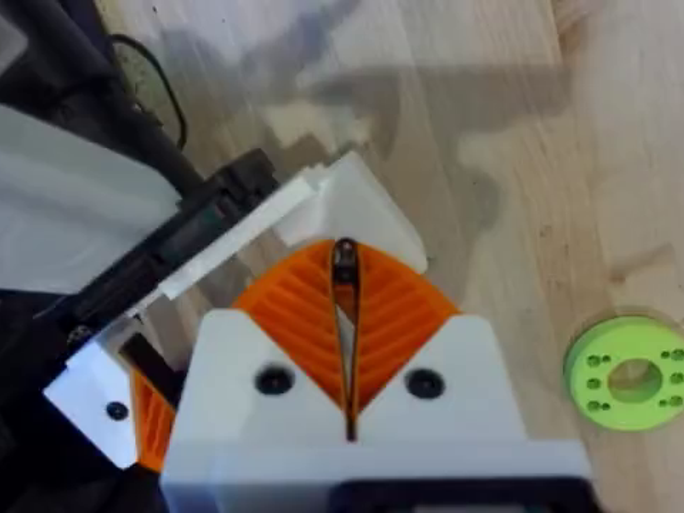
**Question:** How far apart are the small dark screw at (344,258) and point (592,339) in real space, point to point? Roughly is fine.
**Answer:** 0.28m.

**Question:** How far apart are point (388,361) and point (123,221) in real space, point to point? Roughly is fine.
**Answer:** 0.10m.

**Question:** How far apart are point (52,134) and point (402,156) in real space, point to point? Roughly is fine.
**Answer:** 0.26m.

**Question:** How far apart are point (378,46) and point (537,381) in real space, point to point? Roughly is fine.
**Answer:** 0.28m.

**Question:** Give me the range from the camera to the small dark screw at (344,258). Roughly is fine.
**Answer:** 0.18m.

**Question:** Need the closer of point (402,156) and point (388,361) to the camera.
**Answer:** Point (388,361).

